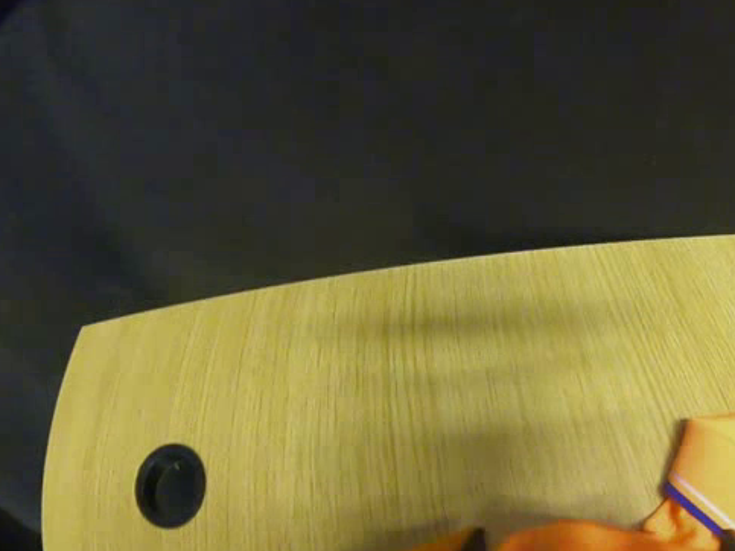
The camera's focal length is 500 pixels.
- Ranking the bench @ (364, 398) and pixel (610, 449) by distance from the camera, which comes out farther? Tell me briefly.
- Measured from the camera, the farther of the bench @ (364, 398) and pixel (610, 449) is the bench @ (364, 398).
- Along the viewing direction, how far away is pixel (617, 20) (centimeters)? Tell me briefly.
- Pixel (617, 20) lies at roughly 17.7 cm from the camera.
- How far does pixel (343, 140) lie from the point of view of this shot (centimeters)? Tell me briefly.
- Pixel (343, 140) has a depth from the camera of 25.5 cm.
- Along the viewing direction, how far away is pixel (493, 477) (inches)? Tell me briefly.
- Pixel (493, 477) appears at a camera distance of 8.9 in.
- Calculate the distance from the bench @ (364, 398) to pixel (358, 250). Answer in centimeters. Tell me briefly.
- A straight line from the bench @ (364, 398) to pixel (358, 250) would be 10.9 cm long.
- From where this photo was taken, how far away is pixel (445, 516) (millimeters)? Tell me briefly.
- The camera sees pixel (445, 516) at a depth of 219 mm.
